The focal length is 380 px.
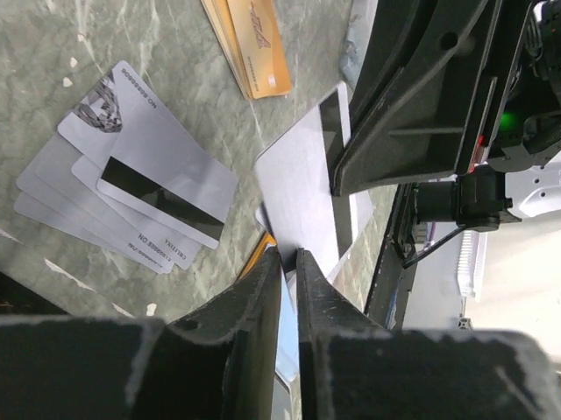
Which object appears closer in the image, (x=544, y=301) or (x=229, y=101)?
(x=229, y=101)

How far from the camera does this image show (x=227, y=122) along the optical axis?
0.266 metres

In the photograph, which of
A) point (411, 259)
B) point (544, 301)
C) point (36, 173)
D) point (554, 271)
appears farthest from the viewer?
point (544, 301)

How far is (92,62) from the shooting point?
0.191m

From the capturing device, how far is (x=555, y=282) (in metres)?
1.383

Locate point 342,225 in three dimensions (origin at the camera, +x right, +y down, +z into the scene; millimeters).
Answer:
(28, 7, 166)

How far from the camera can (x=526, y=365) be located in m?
0.030

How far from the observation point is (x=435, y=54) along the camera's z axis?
0.158m

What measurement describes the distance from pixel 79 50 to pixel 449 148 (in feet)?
0.614

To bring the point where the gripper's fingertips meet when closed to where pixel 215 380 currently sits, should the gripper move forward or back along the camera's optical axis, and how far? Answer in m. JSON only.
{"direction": "back", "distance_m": 0.099}

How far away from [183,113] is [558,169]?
1.399ft

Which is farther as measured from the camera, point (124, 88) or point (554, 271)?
point (554, 271)

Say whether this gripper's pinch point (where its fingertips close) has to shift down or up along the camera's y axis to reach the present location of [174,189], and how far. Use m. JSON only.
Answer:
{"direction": "up", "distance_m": 0.030}

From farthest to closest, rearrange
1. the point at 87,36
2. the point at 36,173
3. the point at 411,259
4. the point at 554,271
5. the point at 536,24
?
the point at 554,271
the point at 411,259
the point at 536,24
the point at 87,36
the point at 36,173

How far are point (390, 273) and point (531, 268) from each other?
1.175m

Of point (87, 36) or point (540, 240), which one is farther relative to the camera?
point (540, 240)

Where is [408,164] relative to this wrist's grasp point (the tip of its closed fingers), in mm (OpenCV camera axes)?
(59, -41, 33)

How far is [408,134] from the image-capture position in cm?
16.8

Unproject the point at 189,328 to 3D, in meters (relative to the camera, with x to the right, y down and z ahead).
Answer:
(-0.017, 0.022, 0.072)

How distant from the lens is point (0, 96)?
160 mm

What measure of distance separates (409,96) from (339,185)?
1.97 inches

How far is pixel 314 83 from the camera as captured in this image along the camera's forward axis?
14.19 inches

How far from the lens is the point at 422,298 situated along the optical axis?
0.628 meters

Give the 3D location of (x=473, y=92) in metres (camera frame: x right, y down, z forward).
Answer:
(0.092, -0.056, 0.174)

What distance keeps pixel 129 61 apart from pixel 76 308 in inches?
5.07

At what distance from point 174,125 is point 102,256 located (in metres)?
0.084

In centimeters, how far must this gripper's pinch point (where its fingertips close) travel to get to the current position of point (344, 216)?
3.4
